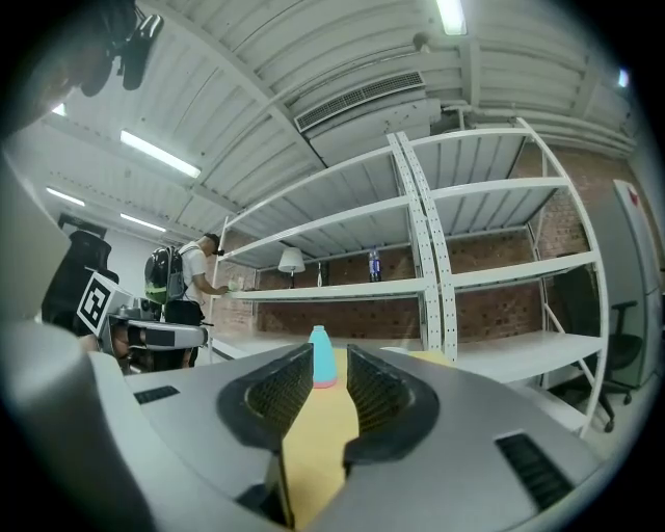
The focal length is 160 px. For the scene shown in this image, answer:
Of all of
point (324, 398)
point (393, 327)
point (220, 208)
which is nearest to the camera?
point (324, 398)

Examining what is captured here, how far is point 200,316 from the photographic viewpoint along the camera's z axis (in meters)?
1.11

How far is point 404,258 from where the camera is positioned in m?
1.26

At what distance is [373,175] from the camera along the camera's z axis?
1.05 metres

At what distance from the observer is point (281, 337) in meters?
1.47

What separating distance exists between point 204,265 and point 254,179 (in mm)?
1800

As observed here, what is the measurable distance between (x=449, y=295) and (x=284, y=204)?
4.660 feet

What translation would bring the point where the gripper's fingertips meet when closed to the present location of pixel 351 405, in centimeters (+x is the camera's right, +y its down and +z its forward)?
(5.1, 20.6, 13.1)

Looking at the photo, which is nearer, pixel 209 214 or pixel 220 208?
pixel 220 208

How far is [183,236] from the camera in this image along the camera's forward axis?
3674 millimetres

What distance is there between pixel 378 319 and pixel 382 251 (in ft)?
1.95

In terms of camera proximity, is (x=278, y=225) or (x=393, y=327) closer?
(x=393, y=327)

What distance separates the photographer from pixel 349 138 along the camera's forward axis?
135.1 cm

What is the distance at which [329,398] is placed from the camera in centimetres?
26.7

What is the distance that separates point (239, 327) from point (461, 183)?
316.5cm

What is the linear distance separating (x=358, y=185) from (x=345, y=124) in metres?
0.73

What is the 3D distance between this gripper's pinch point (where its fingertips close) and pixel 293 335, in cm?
164.8

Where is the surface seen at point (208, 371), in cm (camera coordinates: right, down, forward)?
(-5.3, 4.6, 5.2)

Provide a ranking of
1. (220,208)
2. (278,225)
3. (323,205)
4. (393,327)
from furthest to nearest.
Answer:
(220,208) → (278,225) → (323,205) → (393,327)

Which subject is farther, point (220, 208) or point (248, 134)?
point (220, 208)

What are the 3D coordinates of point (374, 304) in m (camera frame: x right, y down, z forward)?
(0.395, 0.317, 1.299)

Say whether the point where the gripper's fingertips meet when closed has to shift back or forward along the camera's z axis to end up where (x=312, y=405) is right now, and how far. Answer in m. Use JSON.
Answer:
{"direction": "forward", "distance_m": 0.134}

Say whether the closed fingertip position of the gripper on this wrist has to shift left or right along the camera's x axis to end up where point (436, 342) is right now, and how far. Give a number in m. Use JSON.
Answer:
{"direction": "right", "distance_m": 0.432}

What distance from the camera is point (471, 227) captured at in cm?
91.4

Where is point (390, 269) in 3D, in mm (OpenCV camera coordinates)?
(534, 14, 1309)

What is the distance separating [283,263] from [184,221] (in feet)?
13.21

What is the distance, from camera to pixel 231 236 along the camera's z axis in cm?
291.5
